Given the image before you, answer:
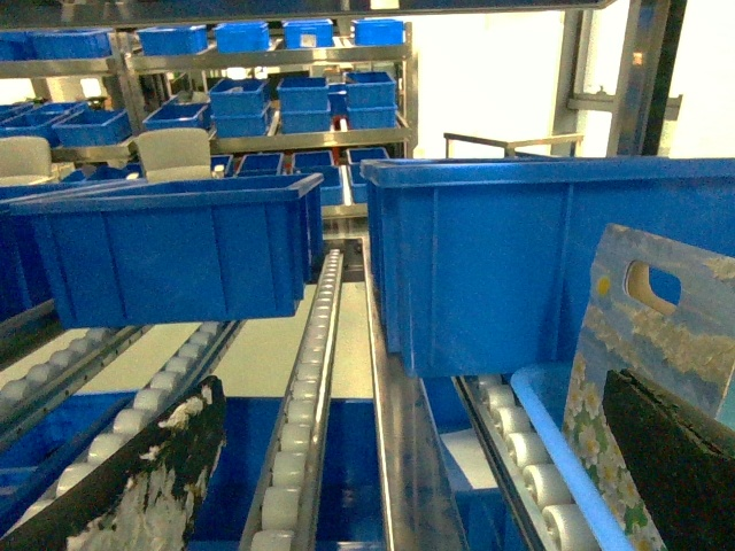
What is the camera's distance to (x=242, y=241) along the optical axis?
58.2 centimetres

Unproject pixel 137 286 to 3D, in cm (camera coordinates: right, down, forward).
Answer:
(-30.8, 0.2, 59.2)

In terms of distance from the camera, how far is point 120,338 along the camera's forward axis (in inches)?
24.74

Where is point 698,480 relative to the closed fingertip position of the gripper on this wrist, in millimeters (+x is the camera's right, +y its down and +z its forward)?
(46, 11, -22)

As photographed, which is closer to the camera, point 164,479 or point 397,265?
point 164,479

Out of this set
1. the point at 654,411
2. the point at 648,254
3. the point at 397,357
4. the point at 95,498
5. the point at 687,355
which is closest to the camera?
the point at 95,498

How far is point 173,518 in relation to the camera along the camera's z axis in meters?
0.080

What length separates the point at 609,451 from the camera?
0.258 metres

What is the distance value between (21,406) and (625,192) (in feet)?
1.897

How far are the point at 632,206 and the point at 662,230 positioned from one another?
0.034 metres

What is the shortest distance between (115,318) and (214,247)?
0.551 ft

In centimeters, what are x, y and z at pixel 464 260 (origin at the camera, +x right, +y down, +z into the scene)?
(6.7, -1.9, 35.3)

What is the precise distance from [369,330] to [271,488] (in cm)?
22.3

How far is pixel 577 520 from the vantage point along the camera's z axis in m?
0.258

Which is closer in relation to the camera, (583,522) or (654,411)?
(654,411)

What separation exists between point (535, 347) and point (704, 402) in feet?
0.636

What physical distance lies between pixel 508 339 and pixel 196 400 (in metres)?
0.325

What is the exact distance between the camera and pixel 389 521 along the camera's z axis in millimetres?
241

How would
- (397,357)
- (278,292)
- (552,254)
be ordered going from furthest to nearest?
1. (278,292)
2. (397,357)
3. (552,254)

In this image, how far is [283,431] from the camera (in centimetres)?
36.9

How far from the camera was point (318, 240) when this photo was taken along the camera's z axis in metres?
0.934

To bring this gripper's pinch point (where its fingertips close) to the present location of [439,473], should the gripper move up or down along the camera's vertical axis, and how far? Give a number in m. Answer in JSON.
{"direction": "down", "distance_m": 0.089}

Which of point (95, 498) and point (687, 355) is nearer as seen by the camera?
point (95, 498)

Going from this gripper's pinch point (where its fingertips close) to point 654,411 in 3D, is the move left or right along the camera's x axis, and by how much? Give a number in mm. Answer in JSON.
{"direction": "right", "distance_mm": 45}

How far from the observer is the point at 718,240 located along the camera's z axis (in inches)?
14.37

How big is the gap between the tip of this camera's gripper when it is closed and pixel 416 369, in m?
0.283

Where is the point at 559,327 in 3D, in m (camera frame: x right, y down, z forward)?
(0.150, 0.035, 0.378)
